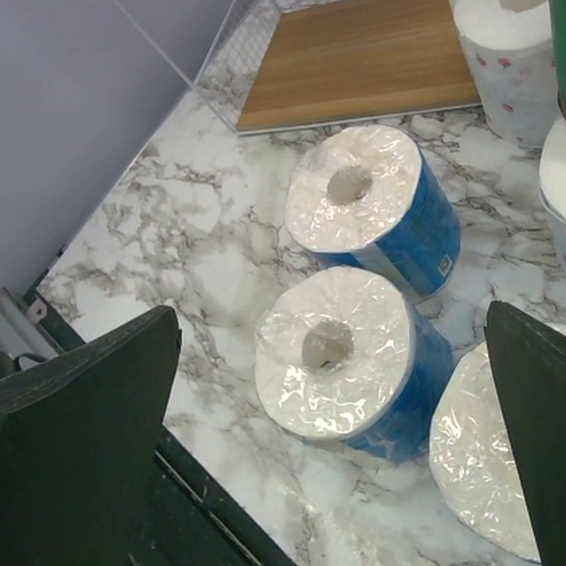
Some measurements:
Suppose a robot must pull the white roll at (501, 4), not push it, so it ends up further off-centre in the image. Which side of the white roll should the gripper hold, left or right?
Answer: right
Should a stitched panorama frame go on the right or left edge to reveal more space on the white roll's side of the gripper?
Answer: right
